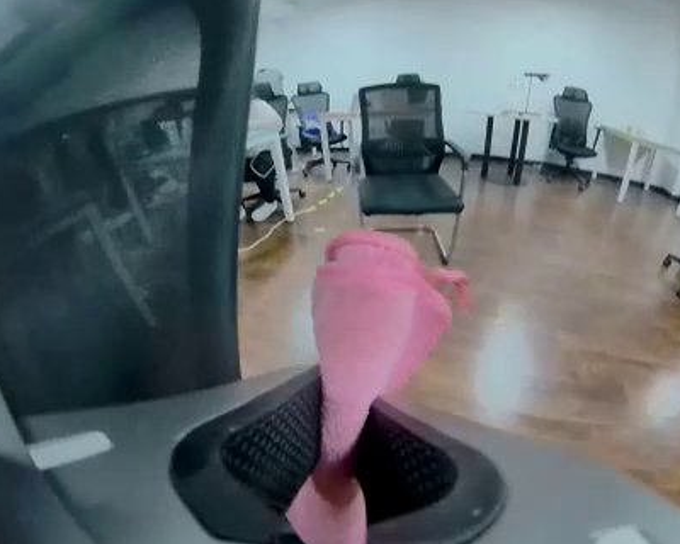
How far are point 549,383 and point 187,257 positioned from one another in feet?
4.04

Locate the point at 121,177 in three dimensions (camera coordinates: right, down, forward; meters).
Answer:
(-0.095, -0.039, 0.087)

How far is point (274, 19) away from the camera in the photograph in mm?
3008

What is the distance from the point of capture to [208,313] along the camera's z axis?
0.396 ft

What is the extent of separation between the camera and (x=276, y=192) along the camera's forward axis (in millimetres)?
2066

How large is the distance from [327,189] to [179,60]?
8.823 ft

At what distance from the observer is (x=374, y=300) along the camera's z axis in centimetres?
8.8

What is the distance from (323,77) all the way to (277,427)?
4487 mm

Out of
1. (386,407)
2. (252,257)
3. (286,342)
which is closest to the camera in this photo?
(386,407)

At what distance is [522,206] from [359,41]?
319.5 centimetres

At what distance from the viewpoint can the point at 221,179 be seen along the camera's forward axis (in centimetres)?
10.6

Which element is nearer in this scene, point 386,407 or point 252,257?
point 386,407

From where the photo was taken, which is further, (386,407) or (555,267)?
(555,267)

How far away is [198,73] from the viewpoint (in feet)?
0.28

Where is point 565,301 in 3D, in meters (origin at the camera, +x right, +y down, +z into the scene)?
(1.201, 0.184, 1.118)

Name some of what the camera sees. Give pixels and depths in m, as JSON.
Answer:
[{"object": "pink cloth", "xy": [369, 300], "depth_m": 0.088}]

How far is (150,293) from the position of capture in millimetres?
107

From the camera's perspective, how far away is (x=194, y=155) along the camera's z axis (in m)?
0.10
